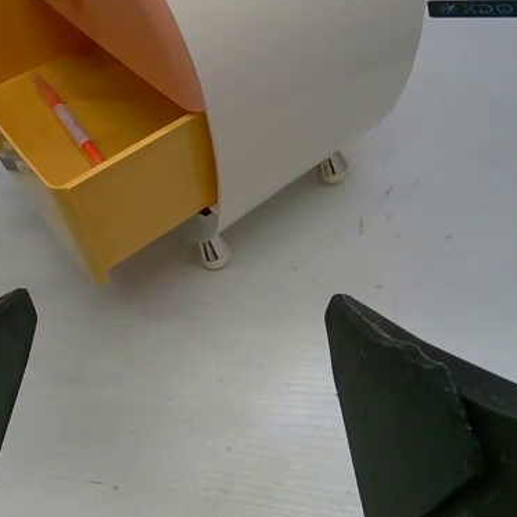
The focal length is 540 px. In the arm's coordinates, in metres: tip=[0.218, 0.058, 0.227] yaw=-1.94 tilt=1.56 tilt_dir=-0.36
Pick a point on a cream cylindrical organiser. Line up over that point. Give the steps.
Cream cylindrical organiser: at (221, 43)
Spot straight below the gripper: (239, 502)
Error right in the image ≈ 0.013 m (measured parallel to the ground, though from here the point appears left of the landing spot)
Error up in the image ≈ 0.150 m
Image right, in the arm's axes = (cos(yaw), sin(yaw)) = (cos(-1.94), sin(-1.94)) = (-0.361, -0.933)
Image up, in the arm's axes = (-sin(yaw), cos(yaw)) = (0.933, -0.361)
Move = error right × image right + error up × image up = 0.013 × (-0.361, -0.933) + 0.150 × (0.933, -0.361) = (0.135, -0.066) m
Goal = tip + move = (0.218, 0.058) + (0.135, -0.066) = (0.353, -0.008) m
Distance to move = √(0.135² + (-0.066)²) = 0.150 m
Lined up already (within 0.02 m)? 0.150 ≥ 0.02, so no
